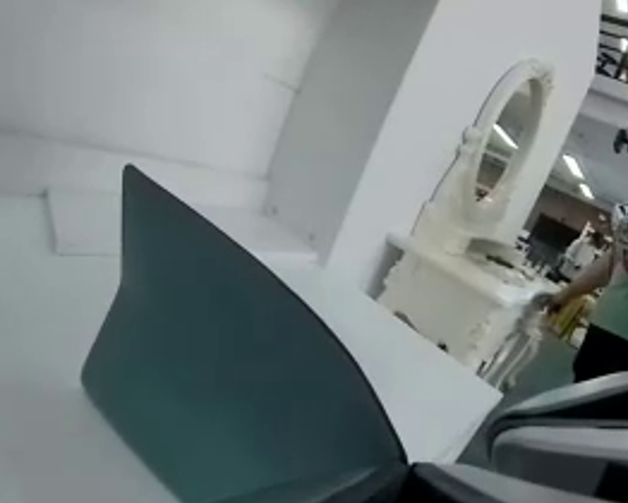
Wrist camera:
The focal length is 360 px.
Question: Farther one, pixel (145, 120) or pixel (296, 190)?
Answer: Pixel (296, 190).

Question: Is pixel (252, 200) in excess of 40 cm from the lens?
Answer: Yes.

Question: Need depth of pixel (391, 89) from the camera. In centimeters, please. Roughly is fine.
Answer: 56 cm.

Question: Can you see whether pixel (468, 37) or pixel (236, 56) is farther from the camera?
Answer: Pixel (468, 37).

